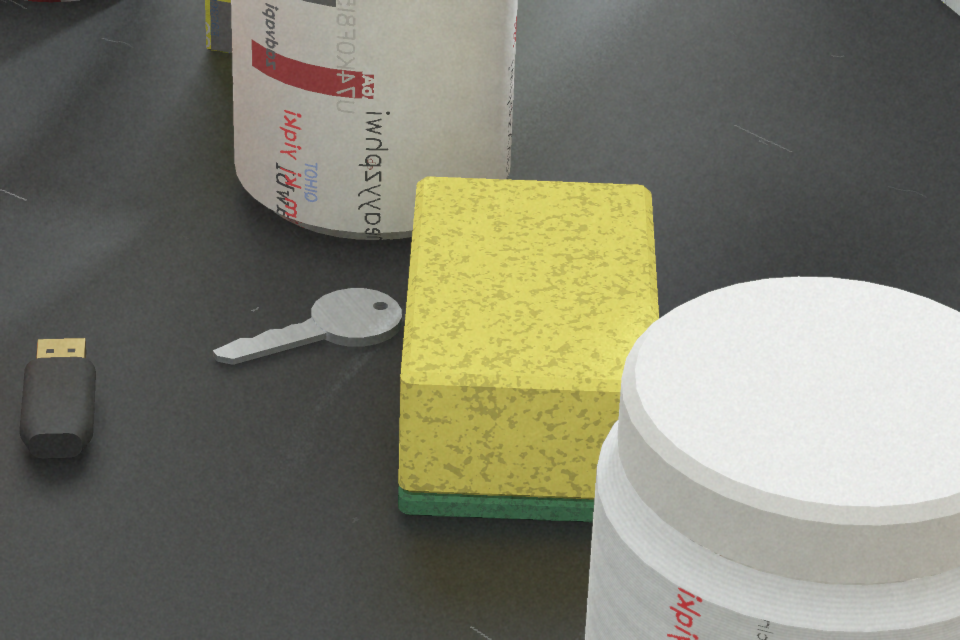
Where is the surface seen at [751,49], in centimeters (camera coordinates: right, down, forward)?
(8.5, -8.4, 83.6)

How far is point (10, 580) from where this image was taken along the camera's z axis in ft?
1.99

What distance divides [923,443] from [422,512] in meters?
0.23

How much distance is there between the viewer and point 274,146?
722 millimetres

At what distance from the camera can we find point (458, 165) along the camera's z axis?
72.4 cm

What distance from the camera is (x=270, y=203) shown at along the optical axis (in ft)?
2.41

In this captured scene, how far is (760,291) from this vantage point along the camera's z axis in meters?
0.45

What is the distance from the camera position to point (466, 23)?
2.301 feet

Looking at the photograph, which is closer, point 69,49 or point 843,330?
point 843,330

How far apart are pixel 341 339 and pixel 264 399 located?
0.03 meters

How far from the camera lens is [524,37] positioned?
83.8 cm

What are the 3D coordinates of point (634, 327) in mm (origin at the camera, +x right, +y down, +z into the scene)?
(36, 2, 629)

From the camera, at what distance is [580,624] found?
600 millimetres

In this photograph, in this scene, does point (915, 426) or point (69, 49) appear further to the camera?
point (69, 49)

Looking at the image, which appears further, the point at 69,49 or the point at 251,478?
the point at 69,49

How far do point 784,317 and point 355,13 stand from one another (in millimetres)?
274

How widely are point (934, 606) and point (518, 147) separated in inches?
15.25
